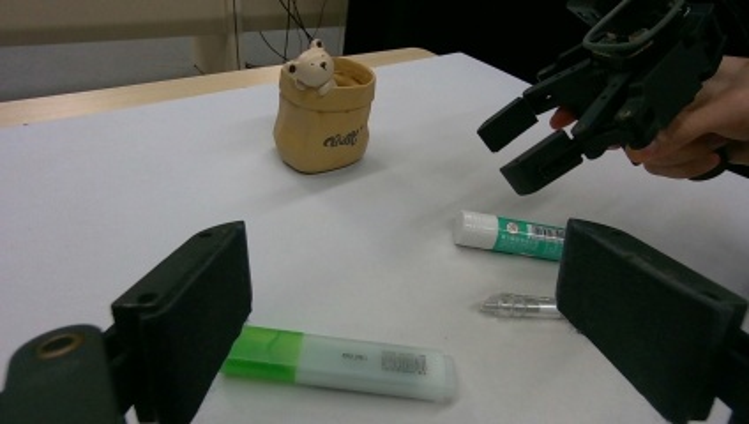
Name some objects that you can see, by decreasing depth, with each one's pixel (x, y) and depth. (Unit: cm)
1. beige pen holder: [313, 131], 30.5 cm
2. green glue stick: [511, 235], 27.6 cm
3. clear pen: [500, 304], 24.9 cm
4. green glue stick: [294, 357], 18.9 cm

